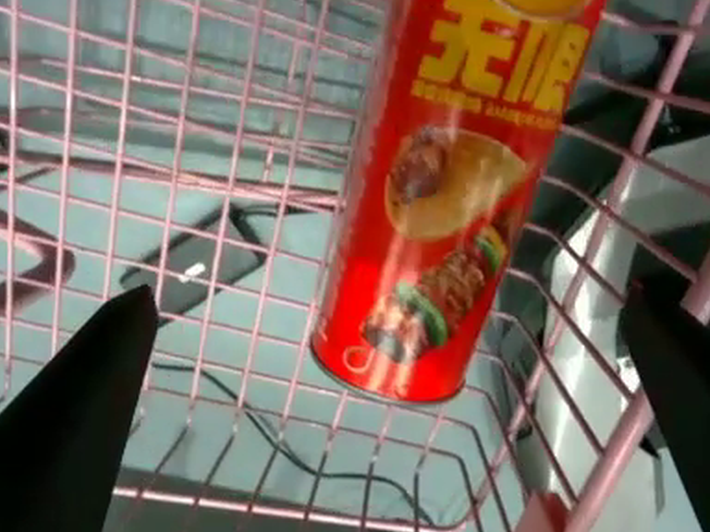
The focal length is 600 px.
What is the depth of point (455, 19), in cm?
17.6
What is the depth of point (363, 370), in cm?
22.7
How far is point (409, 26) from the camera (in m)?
0.187
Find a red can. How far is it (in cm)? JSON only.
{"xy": [477, 71], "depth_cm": 17.9}
